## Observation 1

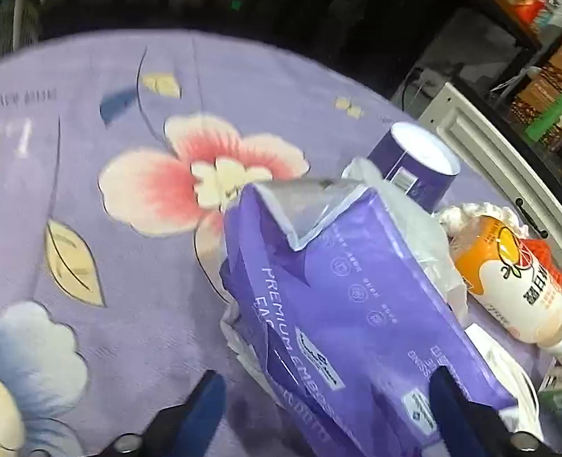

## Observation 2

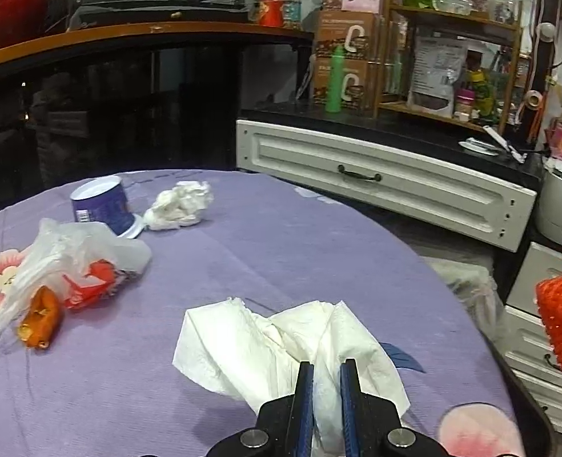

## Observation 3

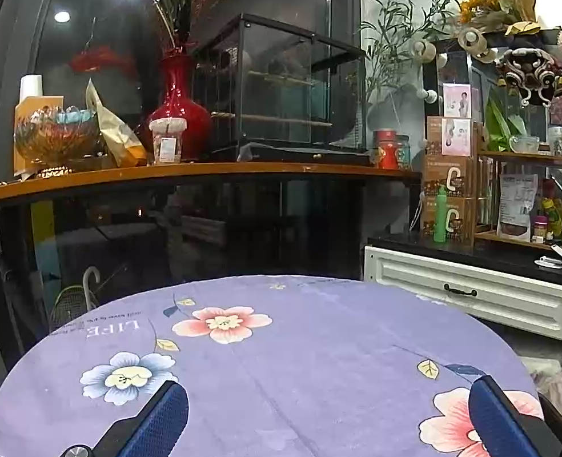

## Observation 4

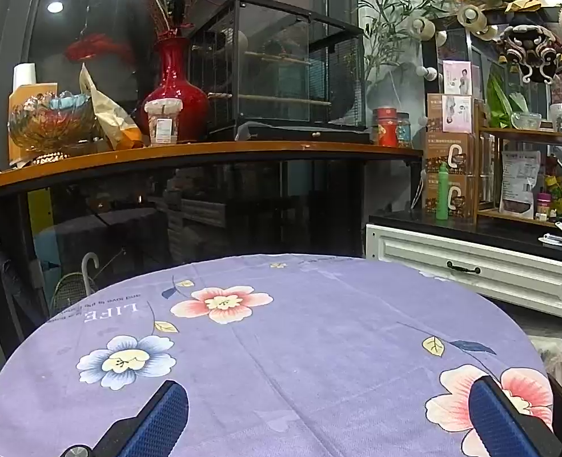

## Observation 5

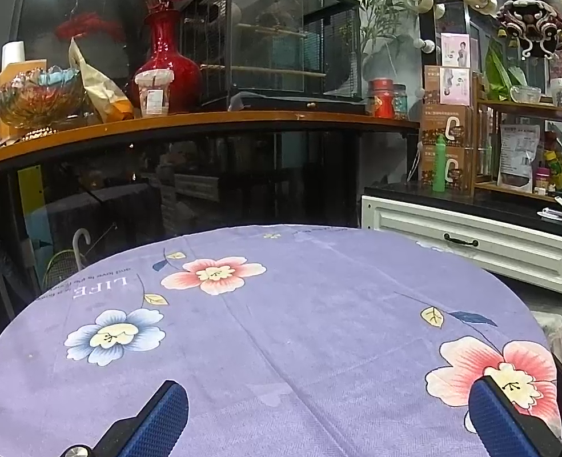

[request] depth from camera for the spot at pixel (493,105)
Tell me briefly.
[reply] It's about 91.8 centimeters away.
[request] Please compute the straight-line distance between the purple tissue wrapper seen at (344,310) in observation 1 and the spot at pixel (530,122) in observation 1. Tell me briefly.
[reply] roughly 101.0 centimeters
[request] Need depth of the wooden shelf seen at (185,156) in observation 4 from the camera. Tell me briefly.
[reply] The camera is 82.6 centimeters from the wooden shelf seen at (185,156) in observation 4.
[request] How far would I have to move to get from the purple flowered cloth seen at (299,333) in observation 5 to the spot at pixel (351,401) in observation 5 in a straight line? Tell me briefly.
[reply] It's about 12.2 centimeters.
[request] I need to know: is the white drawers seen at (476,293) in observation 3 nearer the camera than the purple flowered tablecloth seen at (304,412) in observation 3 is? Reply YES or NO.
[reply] NO.
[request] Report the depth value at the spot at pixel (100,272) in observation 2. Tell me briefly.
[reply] 26.7 centimeters.
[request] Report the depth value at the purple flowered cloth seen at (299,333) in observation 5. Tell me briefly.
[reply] Roughly 37.1 centimeters.
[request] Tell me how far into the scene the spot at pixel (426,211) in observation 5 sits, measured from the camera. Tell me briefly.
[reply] It's 99.8 centimeters away.
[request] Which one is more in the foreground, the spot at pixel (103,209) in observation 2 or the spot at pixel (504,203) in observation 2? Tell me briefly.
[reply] the spot at pixel (103,209) in observation 2
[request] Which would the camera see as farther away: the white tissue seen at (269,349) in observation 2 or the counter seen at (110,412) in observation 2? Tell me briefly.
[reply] Farther: the counter
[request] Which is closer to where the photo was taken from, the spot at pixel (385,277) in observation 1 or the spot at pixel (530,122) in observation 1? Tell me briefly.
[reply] Pretty sure it's the spot at pixel (385,277) in observation 1.
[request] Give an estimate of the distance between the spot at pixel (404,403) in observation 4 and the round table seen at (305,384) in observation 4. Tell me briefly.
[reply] Around 10.4 centimeters, point to point.
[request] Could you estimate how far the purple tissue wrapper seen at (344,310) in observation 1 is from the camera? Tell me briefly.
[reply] It's 14.1 centimeters away.
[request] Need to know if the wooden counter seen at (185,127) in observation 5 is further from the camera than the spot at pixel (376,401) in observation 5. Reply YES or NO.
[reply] YES.
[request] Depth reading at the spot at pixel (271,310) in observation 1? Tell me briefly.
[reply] The depth is 12.2 centimeters.
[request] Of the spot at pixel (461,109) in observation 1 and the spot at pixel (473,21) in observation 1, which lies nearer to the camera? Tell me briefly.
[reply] The spot at pixel (461,109) in observation 1, I think.
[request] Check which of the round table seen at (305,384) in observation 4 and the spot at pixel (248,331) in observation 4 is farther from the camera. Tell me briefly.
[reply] That's the spot at pixel (248,331) in observation 4.
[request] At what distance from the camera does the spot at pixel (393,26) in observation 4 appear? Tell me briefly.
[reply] I'd estimate 134.9 centimeters.
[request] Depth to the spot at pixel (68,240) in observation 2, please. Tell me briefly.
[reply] Approximately 27.5 centimeters.
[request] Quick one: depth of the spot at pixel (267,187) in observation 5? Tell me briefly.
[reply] Roughly 195.7 centimeters from the viewpoint.
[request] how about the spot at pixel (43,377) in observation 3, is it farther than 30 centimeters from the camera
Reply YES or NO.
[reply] YES.
